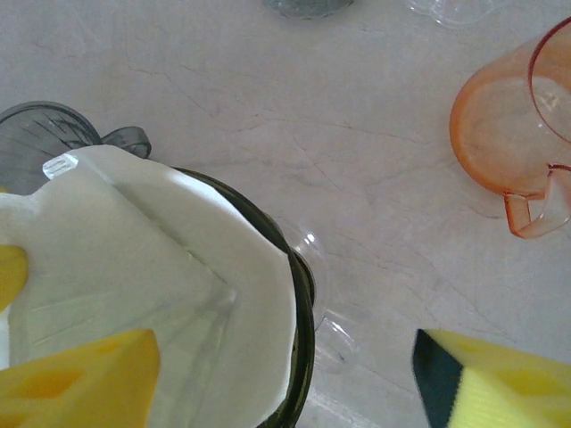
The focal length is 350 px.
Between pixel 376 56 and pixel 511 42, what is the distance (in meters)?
0.099

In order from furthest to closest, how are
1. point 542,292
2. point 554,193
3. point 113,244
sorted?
point 542,292 → point 554,193 → point 113,244

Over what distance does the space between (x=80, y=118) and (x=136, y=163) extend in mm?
151

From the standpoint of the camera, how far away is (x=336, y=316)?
267 millimetres

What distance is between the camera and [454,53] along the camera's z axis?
0.875ft

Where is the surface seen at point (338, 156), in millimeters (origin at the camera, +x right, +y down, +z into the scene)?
(45, -46, 275)

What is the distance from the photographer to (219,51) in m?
0.297

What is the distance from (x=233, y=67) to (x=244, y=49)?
0.018m

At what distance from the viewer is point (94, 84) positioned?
31.3 centimetres

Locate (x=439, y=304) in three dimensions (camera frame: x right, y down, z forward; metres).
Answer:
(0.116, 0.066, 0.257)

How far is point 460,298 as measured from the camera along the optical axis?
0.835ft

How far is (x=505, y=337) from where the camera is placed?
0.248 meters

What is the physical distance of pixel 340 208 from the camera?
27.2 cm

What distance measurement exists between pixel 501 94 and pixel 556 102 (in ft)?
0.123

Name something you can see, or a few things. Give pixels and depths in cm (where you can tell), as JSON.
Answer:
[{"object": "coffee filter", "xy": [134, 259], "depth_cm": 12.1}, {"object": "dripper", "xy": [308, 285]}]

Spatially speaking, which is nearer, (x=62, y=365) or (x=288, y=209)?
(x=62, y=365)

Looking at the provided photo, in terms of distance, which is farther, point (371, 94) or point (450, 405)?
point (371, 94)

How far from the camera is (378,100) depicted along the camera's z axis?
27.3 cm
